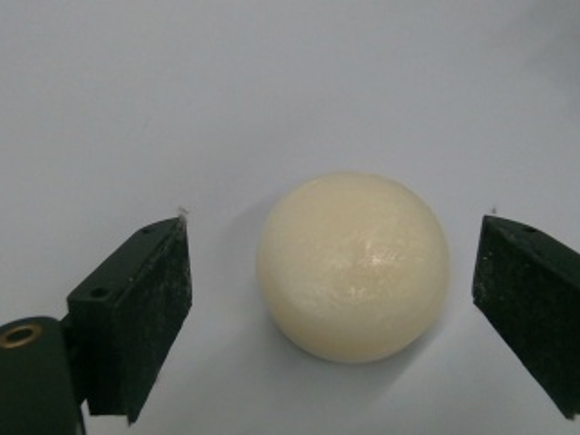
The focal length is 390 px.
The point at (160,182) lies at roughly 18.6 centimetres from the camera.
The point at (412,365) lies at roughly 14.2 centimetres from the camera.
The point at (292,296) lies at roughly 12.5 centimetres from the camera.
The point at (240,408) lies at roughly 13.4 centimetres from the camera.
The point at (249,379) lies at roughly 13.9 centimetres from the camera.
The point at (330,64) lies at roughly 23.4 centimetres from the camera.
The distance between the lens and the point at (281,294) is 12.6 centimetres.
